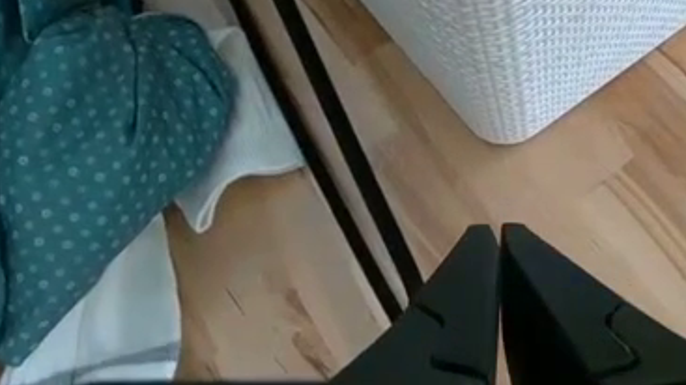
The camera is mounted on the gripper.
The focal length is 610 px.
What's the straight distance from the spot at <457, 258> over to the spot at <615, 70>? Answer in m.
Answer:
~0.231 m.
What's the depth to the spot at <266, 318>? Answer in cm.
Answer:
~30.1 cm.
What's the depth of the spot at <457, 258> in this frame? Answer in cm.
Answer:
~8.6 cm.
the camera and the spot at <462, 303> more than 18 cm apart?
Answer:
Nope.
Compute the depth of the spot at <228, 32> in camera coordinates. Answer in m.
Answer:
~0.357 m.
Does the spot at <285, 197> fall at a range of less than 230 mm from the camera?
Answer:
Nope.
